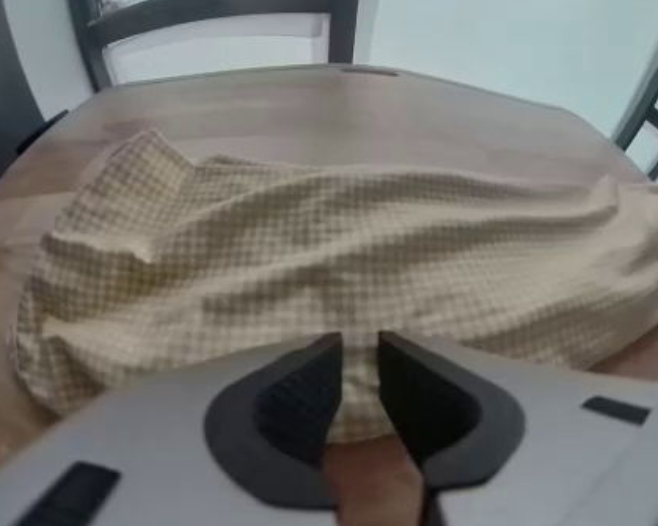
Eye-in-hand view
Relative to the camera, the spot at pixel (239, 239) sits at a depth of 14.8 centimeters.
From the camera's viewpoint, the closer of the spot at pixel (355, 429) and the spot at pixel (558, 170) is the spot at pixel (355, 429).
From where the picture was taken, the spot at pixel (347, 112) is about 25.8 centimeters away.
